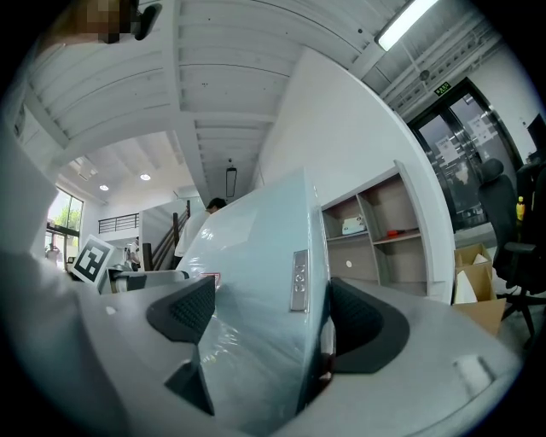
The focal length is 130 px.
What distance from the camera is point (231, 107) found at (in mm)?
1286

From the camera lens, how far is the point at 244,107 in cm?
135.1

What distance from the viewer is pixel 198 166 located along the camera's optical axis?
7.041 feet

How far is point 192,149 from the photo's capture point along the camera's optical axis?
5.666 ft

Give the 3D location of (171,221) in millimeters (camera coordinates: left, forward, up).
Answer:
(3650, 3960, -167)

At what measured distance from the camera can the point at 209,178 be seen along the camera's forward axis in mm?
2806

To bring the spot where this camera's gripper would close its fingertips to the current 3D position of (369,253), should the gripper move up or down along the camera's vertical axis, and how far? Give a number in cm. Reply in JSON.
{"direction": "down", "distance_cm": 17.5}

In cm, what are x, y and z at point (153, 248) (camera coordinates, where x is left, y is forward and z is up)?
(307.8, 261.2, -83.3)

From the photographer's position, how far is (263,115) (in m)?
1.44

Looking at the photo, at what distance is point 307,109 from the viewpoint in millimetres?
991

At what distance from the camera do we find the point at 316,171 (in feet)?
3.48

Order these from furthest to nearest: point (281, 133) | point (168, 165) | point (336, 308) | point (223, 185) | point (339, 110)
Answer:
point (168, 165)
point (223, 185)
point (281, 133)
point (339, 110)
point (336, 308)

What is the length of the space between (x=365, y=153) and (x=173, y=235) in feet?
16.85

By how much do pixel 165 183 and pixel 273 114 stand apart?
5.33 m

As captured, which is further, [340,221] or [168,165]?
[168,165]

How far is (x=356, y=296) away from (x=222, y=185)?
3.54 m

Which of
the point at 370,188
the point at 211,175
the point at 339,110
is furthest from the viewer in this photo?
the point at 211,175

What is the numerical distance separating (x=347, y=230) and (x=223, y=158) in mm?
2462

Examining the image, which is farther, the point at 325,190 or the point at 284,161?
the point at 284,161

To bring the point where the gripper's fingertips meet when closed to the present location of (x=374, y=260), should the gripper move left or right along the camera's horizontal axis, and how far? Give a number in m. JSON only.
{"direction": "right", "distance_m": 0.640}

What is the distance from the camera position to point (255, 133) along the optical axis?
1.93 meters

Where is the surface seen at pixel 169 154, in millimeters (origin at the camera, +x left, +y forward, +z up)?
(3491, 3436, 2134)

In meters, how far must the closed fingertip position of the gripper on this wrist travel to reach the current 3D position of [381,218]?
0.79

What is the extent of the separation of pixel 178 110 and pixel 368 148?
187.2 cm

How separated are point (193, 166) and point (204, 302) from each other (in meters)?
2.66

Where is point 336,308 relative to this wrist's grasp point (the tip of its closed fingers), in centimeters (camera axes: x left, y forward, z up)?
(-4.8, -3.9, -0.6)

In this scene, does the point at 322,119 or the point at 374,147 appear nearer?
the point at 374,147
